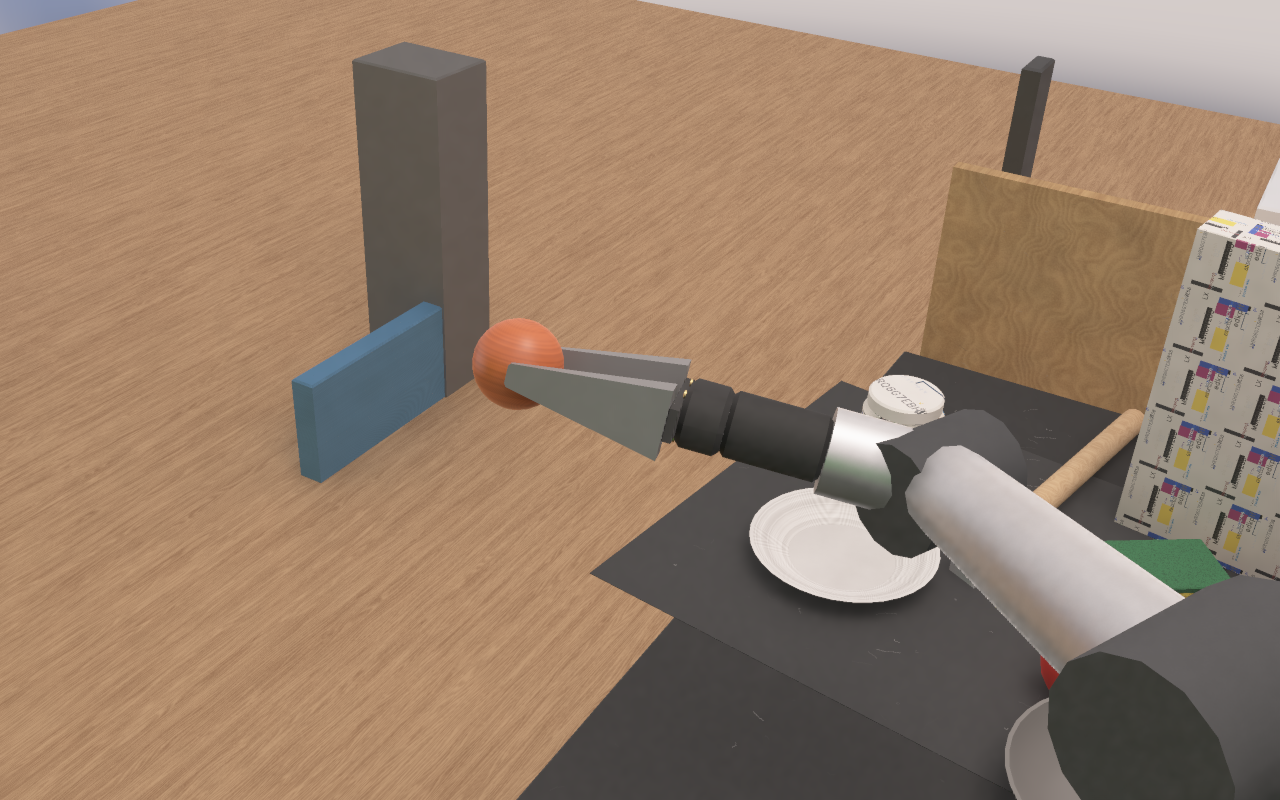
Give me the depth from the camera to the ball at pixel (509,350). ~79.1 centimetres
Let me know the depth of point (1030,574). ~55.7 centimetres
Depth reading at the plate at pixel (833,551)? ~114.5 centimetres
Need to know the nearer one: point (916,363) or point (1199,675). Point (1199,675)
